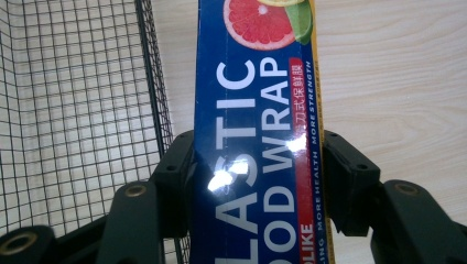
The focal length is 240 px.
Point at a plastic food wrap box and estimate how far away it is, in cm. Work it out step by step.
Position in the image: (259, 136)
Opposite edges: (194, 132), (323, 132)
Apparent size = 323 - 194 = 129 px
True size ≈ 4.7 cm
Depth = focal length * true size / apparent size = 240 * 4.7 / 129 = 8.7 cm
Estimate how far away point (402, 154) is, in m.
0.27
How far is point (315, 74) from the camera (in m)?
0.09
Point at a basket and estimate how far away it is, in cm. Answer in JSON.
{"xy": [71, 110], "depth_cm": 24.4}
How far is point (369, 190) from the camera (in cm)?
7.1
